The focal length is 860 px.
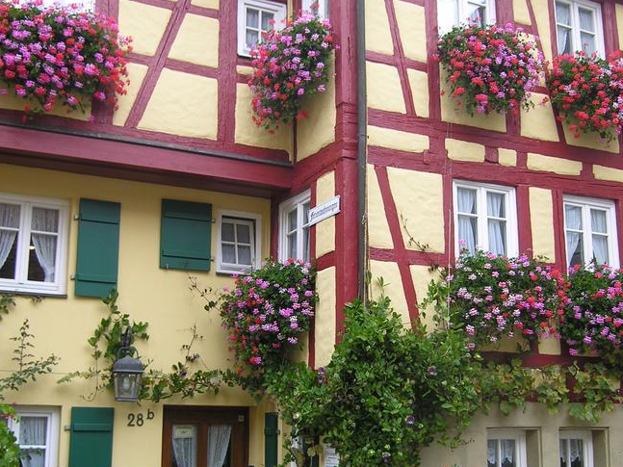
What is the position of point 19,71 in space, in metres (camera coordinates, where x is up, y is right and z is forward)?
(1.56, -2.83, 8.45)

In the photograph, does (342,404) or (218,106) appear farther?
(218,106)

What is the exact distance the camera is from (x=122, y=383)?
29.0ft

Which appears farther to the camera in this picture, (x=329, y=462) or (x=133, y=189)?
(x=133, y=189)

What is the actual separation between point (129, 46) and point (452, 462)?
18.1 ft

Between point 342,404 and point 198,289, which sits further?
point 198,289

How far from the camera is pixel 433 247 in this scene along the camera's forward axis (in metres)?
8.96

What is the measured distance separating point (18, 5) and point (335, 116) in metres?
3.33

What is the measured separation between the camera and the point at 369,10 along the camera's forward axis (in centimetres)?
932

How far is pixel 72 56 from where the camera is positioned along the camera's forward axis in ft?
28.5

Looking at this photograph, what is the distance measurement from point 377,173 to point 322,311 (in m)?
1.53

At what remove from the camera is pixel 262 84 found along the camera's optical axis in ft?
31.0

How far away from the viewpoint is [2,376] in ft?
28.4

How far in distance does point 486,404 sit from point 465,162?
266 centimetres

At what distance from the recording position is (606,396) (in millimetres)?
9378

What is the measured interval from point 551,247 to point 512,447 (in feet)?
7.45

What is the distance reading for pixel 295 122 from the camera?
1005 cm

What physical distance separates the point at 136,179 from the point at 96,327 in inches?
68.2

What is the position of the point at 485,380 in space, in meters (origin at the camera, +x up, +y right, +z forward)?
(-1.48, 1.75, 8.51)

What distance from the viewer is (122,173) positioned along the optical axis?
9.55m

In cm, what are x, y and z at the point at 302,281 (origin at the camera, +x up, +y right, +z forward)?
(-51, -9, 899)
